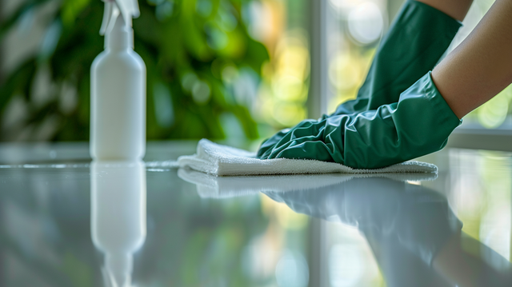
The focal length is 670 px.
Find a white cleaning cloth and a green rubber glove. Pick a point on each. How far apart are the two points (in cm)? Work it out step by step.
White cleaning cloth: at (276, 165), depth ≈ 73.1 cm
Green rubber glove: at (373, 133), depth ≈ 70.4 cm
Difference across the image ≈ 10.7 cm
Depth difference = 73.1 − 70.4 = 2.7 cm
Total distance = √(difference across the image² + depth difference²) = √(10.7² + 2.7²) = 11.0 cm
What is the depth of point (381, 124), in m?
0.70
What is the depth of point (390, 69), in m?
0.83
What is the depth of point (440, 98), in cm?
66.5
